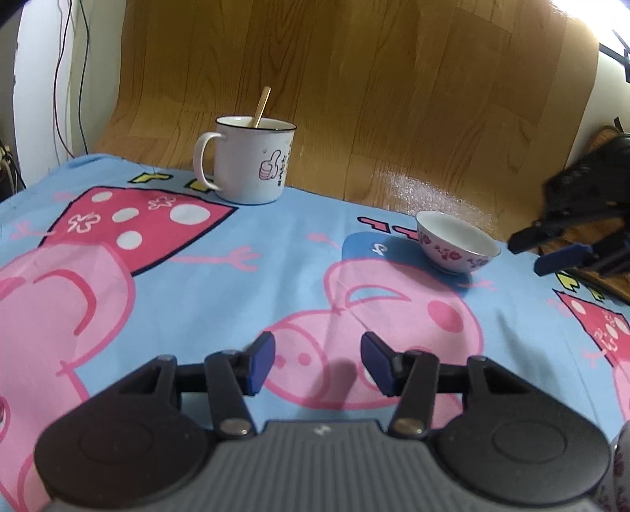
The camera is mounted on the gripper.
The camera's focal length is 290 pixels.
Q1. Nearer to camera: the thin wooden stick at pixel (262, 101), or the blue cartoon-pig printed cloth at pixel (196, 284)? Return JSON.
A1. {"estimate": "blue cartoon-pig printed cloth"}

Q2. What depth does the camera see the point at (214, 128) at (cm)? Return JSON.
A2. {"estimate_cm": 36.9}

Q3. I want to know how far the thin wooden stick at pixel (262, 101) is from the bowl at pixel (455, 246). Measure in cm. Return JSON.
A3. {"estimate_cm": 28.0}

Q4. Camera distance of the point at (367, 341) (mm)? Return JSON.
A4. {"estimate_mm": 130}

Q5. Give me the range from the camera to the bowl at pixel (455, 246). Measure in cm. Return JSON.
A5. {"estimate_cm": 22.9}

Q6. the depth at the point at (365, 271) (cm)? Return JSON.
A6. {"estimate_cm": 24.2}

